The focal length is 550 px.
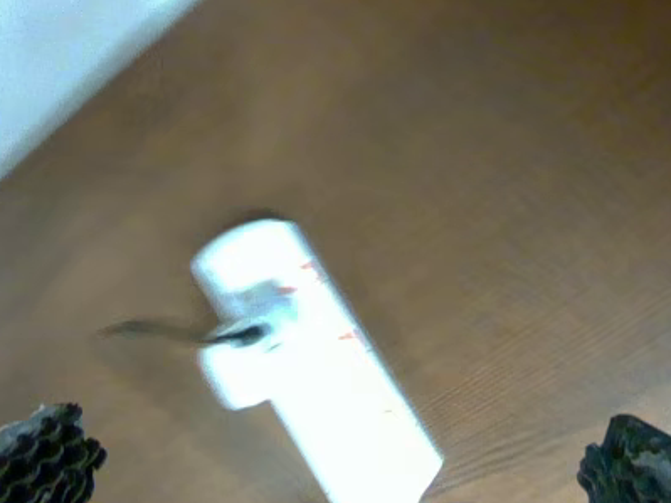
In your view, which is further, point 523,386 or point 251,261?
point 251,261

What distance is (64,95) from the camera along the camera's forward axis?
1.495 feet

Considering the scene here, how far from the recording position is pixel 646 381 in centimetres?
31.9

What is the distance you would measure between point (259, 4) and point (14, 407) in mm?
386

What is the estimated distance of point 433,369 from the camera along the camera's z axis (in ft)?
1.169

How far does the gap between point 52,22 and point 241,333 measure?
26.8 centimetres

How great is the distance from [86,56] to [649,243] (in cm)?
43.2

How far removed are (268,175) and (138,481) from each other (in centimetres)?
25.1

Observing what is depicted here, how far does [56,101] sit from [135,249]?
5.82 inches

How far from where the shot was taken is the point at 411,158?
0.372 meters

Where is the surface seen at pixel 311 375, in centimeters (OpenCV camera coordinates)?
(-1.5, 8.0, 35.5)

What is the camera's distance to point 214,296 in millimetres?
410

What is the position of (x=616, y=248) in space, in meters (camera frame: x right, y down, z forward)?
(0.171, -0.002, 0.328)

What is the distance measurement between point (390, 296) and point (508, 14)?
206mm

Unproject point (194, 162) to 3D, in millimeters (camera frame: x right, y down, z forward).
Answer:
(-109, -69, 424)

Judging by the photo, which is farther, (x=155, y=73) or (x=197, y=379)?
(x=155, y=73)

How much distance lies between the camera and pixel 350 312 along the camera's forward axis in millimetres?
376

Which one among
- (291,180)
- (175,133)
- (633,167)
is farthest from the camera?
(175,133)

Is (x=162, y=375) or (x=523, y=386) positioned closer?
(x=523, y=386)

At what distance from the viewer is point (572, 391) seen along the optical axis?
0.331 metres

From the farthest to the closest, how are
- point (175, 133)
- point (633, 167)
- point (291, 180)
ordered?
point (175, 133), point (291, 180), point (633, 167)

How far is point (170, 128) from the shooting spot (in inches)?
17.08

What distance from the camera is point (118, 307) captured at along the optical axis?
17.16 inches
